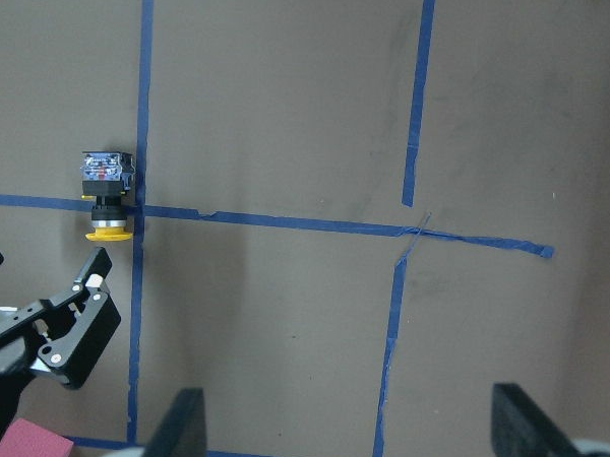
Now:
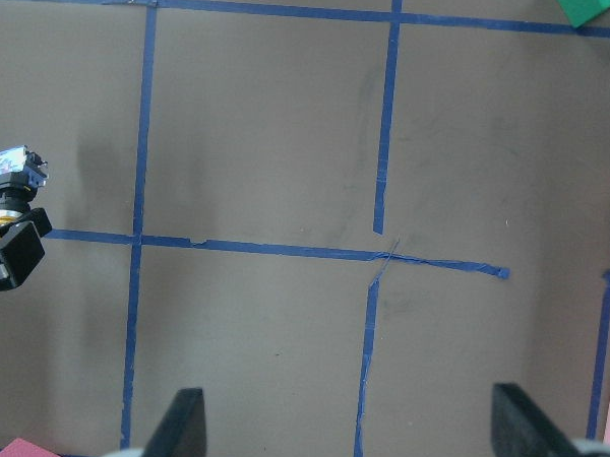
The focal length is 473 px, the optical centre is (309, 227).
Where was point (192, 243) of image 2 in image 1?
[200, 214]
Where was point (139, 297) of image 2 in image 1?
[144, 272]
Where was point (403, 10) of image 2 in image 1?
out of view
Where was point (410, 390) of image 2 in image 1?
[437, 376]
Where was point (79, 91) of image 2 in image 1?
[71, 42]
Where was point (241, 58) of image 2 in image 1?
[254, 2]
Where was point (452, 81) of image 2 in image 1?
[499, 30]
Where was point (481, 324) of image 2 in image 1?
[519, 307]
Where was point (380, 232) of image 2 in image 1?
[410, 204]
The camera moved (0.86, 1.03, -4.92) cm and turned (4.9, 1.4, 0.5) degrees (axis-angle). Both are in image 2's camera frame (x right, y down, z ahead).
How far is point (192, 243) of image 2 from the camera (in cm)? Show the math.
Same point in image 1: (200, 214)
Lens distortion: small
Without the rotation = (200, 214) rotated by (-4.9, -1.4, -0.5) degrees = (188, 256)
Disparity in y = 256 - 243 = 13 px
Pixels from centre = 256 - 227 = 29 px
Depth = (focal length * move down - pixels from centre * move ahead) / disparity = (473 * 1.03 - 29 * (-4.92)) / 13 = (487.19 - (-142.68)) / 13 = 629.87 / 13 = 48.5 cm
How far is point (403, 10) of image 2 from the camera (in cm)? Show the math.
Same point in image 1: out of view, so can't triangulate
Estimated depth: about 46.1 cm
